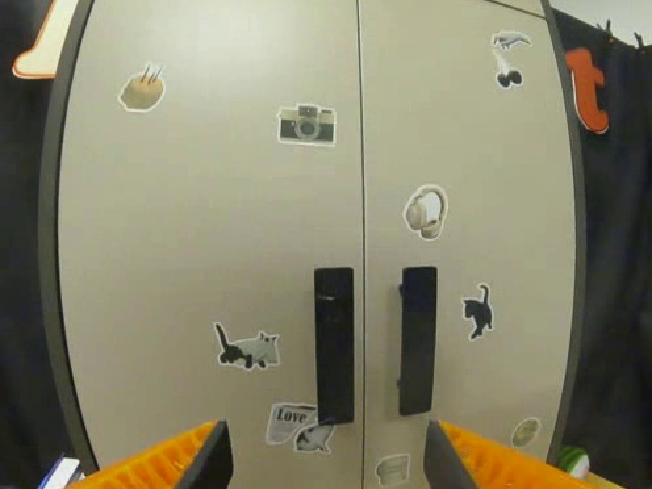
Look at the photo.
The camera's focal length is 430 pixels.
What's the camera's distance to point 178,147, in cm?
Approx. 29.4 centimeters.
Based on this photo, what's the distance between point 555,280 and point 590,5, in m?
Approx. 1.779 meters.
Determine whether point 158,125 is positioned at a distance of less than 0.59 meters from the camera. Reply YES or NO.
YES.
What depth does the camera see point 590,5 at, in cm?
Approx. 127.9 centimeters.
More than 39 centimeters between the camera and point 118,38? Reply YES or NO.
NO.
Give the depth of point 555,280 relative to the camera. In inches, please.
Approx. 14.9 inches.
